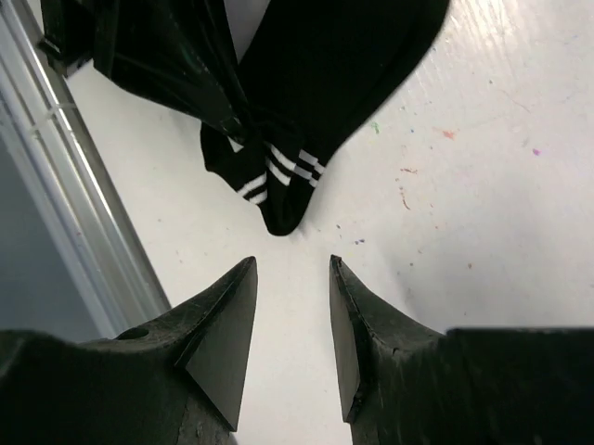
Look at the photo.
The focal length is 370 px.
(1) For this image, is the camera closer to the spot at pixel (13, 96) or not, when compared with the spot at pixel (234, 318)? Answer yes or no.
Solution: no
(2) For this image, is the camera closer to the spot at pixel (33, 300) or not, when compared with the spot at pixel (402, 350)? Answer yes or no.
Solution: no
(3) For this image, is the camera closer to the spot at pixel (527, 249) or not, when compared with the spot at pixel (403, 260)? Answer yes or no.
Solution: yes
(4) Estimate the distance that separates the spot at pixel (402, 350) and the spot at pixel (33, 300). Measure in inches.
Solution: 18.5 inches
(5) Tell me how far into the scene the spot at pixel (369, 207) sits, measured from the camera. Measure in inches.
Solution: 8.5 inches
